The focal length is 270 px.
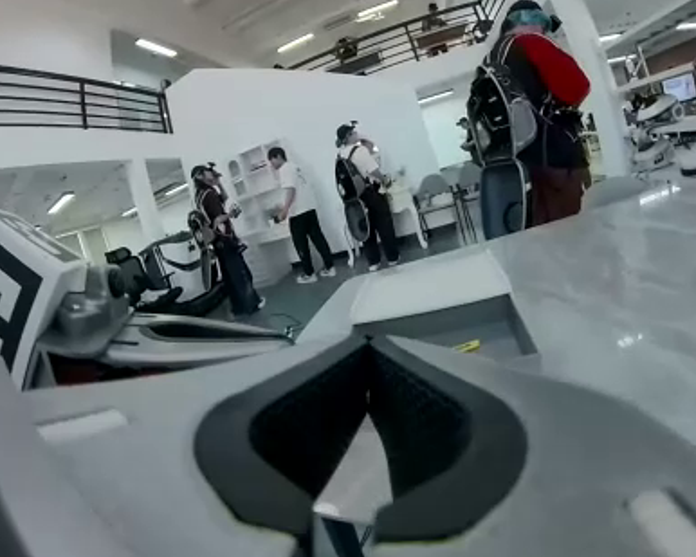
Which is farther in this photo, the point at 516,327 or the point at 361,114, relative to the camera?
the point at 361,114

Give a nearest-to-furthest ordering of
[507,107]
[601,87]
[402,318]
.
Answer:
1. [402,318]
2. [507,107]
3. [601,87]

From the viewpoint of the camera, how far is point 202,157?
3.77 meters

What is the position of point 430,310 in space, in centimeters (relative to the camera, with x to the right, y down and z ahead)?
(11.8, 5.0, 39.4)

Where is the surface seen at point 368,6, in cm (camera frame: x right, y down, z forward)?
(39.9, -703.3, 484.3)

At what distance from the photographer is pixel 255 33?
17.228ft

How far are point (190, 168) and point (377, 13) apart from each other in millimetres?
6181

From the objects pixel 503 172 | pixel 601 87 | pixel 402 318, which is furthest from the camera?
pixel 601 87

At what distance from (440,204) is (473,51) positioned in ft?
10.46

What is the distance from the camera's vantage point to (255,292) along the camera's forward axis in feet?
10.21

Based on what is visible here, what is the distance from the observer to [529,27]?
2.315 feet

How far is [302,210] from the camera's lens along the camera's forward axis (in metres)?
3.44

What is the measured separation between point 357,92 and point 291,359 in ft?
12.44

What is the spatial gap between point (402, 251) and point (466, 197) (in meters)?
1.04

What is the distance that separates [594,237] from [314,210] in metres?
3.30

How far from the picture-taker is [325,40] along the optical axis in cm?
545.1

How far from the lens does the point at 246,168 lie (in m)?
3.59

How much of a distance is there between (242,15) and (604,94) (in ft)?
24.97

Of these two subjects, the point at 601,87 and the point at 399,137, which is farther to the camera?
the point at 399,137

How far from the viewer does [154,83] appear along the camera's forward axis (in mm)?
4037

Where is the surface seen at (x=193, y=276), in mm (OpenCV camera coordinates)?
(-1893, 46, 3223)

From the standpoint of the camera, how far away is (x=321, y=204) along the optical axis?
11.914ft

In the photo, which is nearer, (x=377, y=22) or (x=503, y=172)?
(x=503, y=172)
